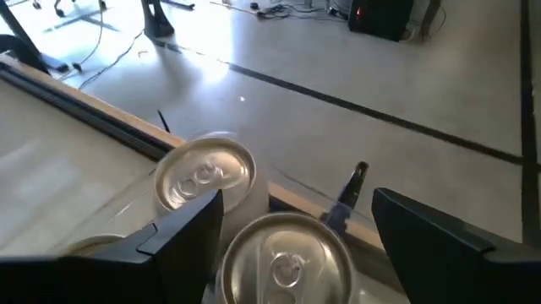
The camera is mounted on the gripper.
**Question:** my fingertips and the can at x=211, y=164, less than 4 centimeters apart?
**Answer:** no

